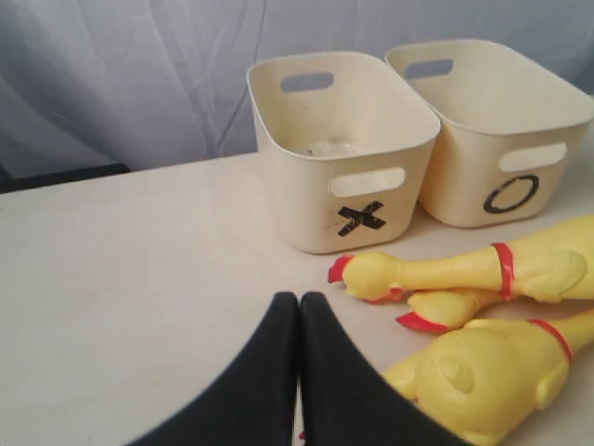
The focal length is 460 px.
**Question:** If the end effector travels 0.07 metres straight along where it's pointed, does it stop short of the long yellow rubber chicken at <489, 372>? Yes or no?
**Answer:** Yes

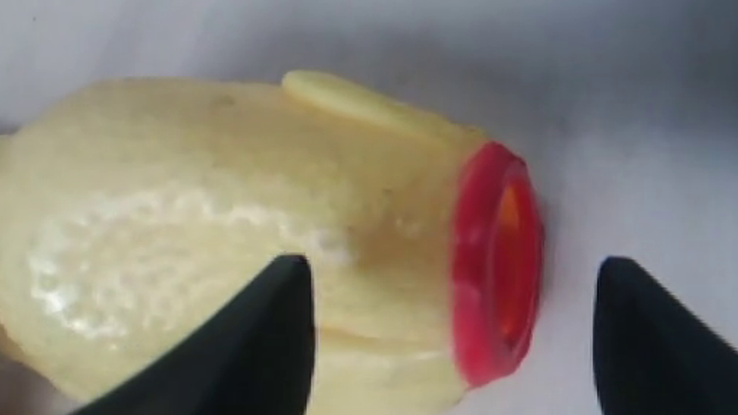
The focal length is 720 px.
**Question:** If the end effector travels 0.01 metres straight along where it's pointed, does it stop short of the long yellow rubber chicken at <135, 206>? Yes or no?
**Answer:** Yes

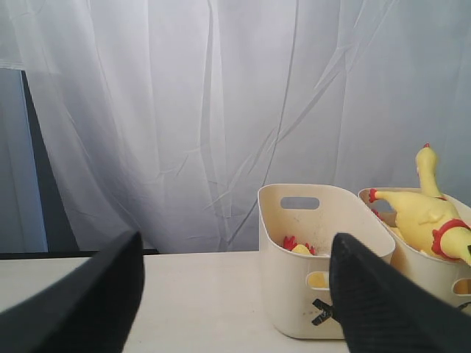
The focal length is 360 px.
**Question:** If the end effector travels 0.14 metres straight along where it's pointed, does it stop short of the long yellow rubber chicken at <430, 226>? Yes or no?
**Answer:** Yes

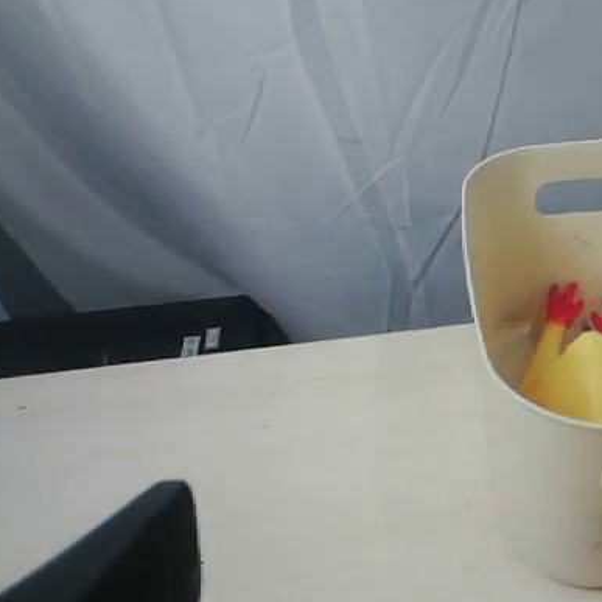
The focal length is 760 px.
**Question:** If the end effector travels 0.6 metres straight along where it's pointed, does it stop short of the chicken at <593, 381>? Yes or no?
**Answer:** No

